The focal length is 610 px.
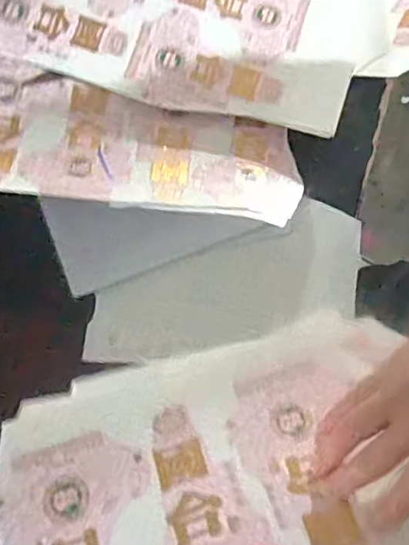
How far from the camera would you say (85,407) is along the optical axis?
43.9 cm

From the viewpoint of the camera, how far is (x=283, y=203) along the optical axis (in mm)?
550

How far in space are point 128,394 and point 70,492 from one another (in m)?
0.07

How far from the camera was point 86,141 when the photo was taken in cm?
56.7

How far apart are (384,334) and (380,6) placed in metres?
0.36

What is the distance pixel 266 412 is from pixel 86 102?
33.2 centimetres

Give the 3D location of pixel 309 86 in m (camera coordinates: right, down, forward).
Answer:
(0.102, -0.179, 0.572)

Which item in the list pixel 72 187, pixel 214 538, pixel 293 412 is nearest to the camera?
pixel 214 538

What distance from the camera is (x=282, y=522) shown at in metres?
0.38

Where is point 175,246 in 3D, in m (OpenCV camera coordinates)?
(-0.025, -0.025, 0.581)

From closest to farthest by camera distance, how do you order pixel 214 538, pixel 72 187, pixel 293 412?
pixel 214 538 < pixel 293 412 < pixel 72 187

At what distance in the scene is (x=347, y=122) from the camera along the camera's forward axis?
58.5 centimetres

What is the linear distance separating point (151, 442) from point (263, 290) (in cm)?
21.0

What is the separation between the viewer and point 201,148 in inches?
22.55

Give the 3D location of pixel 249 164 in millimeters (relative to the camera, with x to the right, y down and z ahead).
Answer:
(44, -102, 568)

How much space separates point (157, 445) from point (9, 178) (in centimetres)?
26.5

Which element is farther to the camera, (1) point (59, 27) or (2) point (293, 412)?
(1) point (59, 27)

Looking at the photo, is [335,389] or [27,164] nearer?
[335,389]

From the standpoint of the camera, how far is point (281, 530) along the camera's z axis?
381 mm

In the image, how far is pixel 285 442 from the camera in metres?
0.41

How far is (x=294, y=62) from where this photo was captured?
1.892 ft

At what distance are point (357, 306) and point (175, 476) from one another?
0.844 feet
